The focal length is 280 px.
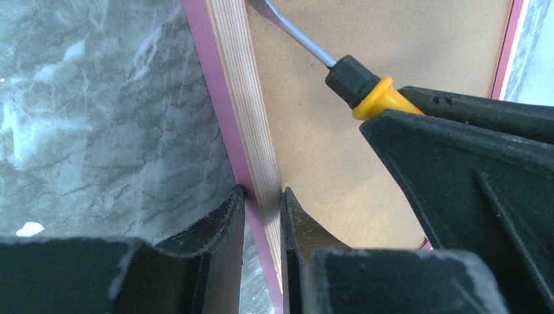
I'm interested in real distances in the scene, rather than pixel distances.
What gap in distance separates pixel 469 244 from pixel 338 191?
0.108 meters

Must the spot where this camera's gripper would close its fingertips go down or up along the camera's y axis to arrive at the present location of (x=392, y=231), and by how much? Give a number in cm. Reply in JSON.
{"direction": "down", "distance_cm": 5.7}

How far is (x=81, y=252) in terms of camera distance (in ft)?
0.109

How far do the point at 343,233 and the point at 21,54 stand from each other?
0.700 ft

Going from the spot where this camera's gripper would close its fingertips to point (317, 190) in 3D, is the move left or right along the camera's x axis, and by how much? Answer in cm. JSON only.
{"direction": "right", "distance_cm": 3.3}

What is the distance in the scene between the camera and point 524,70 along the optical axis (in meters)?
0.407

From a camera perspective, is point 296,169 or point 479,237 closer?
point 479,237

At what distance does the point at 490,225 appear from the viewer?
86 mm

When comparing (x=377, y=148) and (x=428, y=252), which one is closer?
(x=428, y=252)

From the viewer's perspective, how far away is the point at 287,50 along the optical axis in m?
0.133

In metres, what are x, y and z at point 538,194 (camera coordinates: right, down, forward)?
(0.071, 0.010, 0.076)

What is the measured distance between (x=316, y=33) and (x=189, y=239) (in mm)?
113

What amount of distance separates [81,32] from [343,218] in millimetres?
191

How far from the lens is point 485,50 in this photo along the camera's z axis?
0.888 feet

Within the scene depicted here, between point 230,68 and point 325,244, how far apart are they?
0.243ft

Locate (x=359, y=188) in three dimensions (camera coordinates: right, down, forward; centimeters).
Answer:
(6.3, 2.3, 21.5)

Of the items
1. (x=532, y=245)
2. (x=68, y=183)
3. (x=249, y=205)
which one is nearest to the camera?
(x=532, y=245)

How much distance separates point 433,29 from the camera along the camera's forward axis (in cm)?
20.0

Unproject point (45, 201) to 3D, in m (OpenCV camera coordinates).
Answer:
(-0.084, 0.016, 0.101)

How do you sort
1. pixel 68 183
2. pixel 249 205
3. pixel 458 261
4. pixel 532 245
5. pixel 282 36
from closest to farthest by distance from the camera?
pixel 458 261, pixel 532 245, pixel 68 183, pixel 282 36, pixel 249 205

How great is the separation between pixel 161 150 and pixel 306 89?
7.7 cm

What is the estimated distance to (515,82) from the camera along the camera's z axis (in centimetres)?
39.5

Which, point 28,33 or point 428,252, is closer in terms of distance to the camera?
point 428,252

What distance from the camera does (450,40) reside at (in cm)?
22.0

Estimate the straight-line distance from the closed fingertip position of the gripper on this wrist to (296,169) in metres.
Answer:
0.026

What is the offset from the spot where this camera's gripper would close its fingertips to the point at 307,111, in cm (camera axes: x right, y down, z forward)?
(2.3, -4.3, 0.4)

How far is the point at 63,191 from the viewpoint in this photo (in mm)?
103
